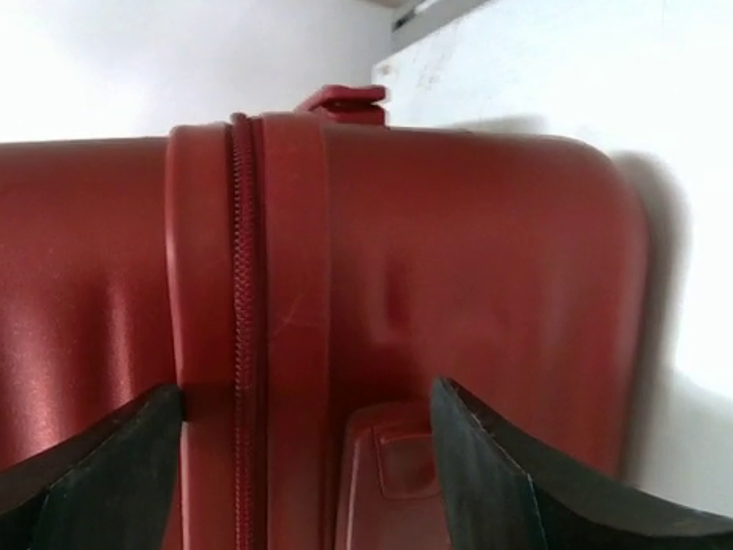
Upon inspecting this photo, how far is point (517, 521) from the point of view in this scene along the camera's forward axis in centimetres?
7.9

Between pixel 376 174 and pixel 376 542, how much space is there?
0.296 ft

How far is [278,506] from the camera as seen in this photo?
151 millimetres

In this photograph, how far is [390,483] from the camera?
5.69 inches

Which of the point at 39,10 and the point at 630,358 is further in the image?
the point at 39,10

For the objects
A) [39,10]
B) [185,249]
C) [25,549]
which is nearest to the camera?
[25,549]

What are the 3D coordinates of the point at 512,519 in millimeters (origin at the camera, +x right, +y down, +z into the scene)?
(19, 33, 81)

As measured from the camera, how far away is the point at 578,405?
0.175 m

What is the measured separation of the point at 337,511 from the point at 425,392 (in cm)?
3.8

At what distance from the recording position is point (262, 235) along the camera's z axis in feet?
0.464

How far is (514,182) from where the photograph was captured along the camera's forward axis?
0.540ft

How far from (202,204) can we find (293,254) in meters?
0.023

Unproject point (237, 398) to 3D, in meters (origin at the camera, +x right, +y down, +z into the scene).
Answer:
(-0.031, 0.029, 0.144)

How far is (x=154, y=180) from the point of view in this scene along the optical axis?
14.6 centimetres

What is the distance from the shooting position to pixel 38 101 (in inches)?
21.82

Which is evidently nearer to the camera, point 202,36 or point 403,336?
point 403,336

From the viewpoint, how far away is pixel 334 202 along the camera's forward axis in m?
0.147

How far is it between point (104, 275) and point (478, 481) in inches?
3.74

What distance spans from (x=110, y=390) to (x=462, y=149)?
0.108 meters

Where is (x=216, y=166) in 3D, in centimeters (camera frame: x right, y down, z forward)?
(-3.5, -2.5, 14.3)

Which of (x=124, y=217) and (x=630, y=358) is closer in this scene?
(x=124, y=217)

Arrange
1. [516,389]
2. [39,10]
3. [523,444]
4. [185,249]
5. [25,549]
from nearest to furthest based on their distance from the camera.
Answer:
[25,549]
[523,444]
[185,249]
[516,389]
[39,10]

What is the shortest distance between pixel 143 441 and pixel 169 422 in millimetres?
16
